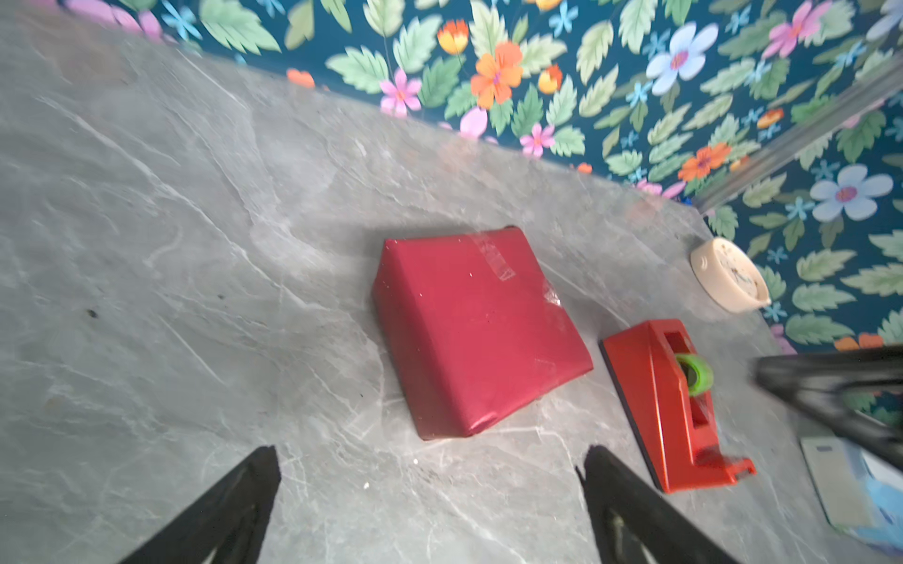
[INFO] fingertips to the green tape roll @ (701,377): 34.0 centimeters
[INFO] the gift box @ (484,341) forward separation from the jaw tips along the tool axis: 12.0 centimeters
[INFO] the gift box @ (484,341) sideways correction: right by 3.8 centimeters
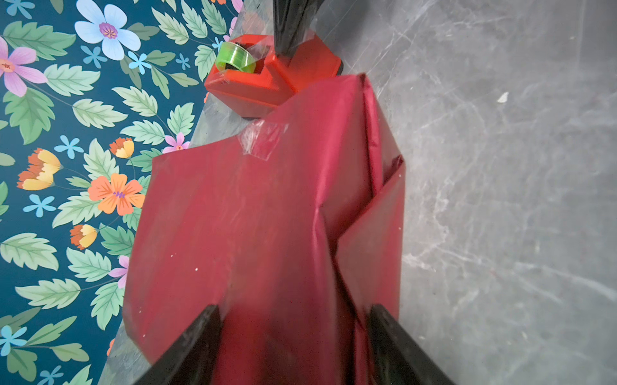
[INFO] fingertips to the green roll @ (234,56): 22.3 centimeters
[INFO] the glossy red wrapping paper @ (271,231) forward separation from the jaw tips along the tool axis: 0.8 centimeters
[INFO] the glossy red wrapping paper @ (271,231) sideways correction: left by 0.9 centimeters
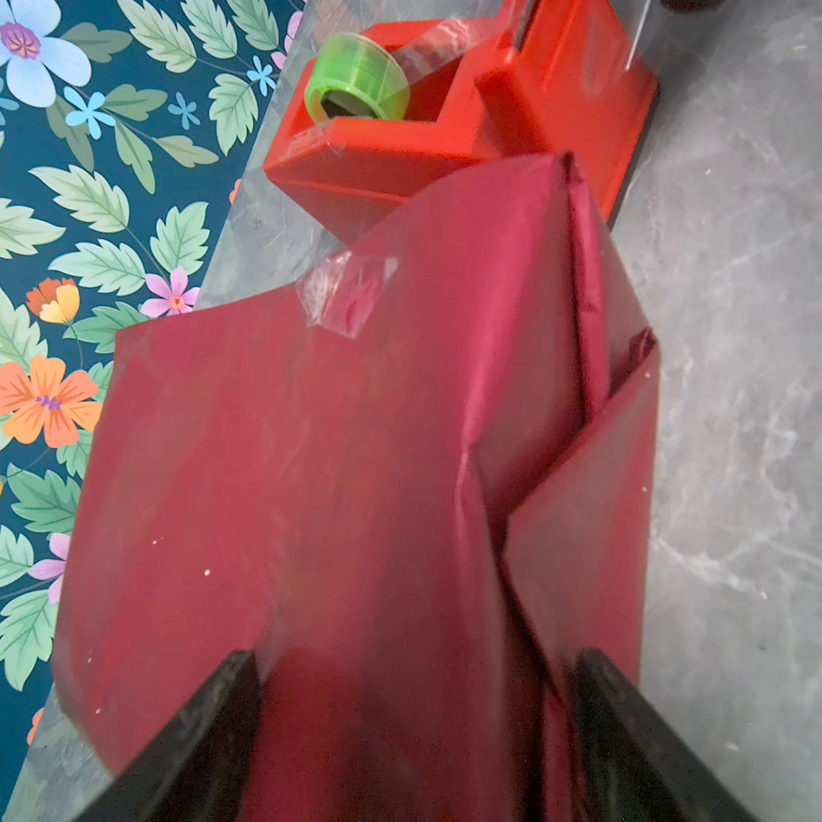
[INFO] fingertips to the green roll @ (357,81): 18.5 centimeters
